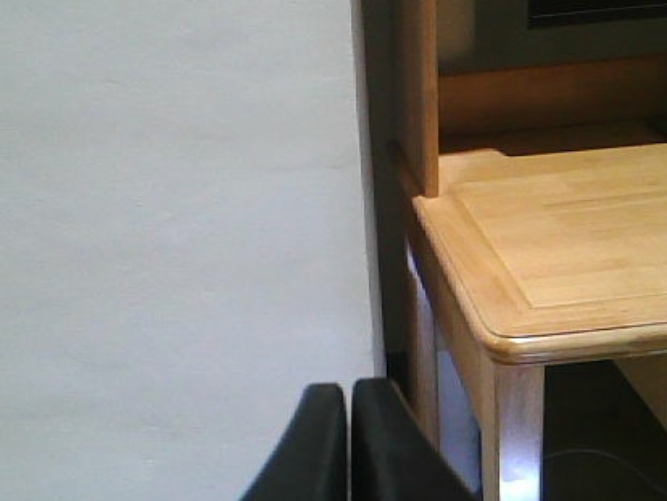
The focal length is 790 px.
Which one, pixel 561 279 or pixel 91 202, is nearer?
pixel 561 279

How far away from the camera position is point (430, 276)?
0.76m

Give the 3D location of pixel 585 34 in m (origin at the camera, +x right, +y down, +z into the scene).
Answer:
(0.329, -0.282, 1.040)

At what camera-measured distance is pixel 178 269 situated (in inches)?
33.05

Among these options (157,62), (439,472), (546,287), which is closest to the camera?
(439,472)

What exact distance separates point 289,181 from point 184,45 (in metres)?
0.17

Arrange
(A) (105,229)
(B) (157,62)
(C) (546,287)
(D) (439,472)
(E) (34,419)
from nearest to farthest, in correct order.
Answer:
(D) (439,472), (C) (546,287), (B) (157,62), (A) (105,229), (E) (34,419)

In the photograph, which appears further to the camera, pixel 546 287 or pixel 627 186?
pixel 627 186

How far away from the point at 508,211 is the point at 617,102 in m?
0.36

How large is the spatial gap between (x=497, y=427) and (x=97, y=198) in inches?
17.73

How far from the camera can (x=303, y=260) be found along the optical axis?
84.4 centimetres

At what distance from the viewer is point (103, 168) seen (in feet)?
2.60

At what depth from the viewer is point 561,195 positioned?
80.3 cm

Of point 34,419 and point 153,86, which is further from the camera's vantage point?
point 34,419

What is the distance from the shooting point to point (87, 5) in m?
0.73

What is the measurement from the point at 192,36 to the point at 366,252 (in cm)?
27.9

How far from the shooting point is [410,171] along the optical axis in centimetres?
90.1

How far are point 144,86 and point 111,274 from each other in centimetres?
20.2

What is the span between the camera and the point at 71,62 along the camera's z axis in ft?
2.47

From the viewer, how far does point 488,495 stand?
65.1cm

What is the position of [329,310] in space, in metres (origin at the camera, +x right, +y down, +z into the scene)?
(-0.004, 0.065, 0.869)

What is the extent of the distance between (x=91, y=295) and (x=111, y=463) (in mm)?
214

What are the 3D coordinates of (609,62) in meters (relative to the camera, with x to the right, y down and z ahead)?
(0.350, -0.239, 1.008)
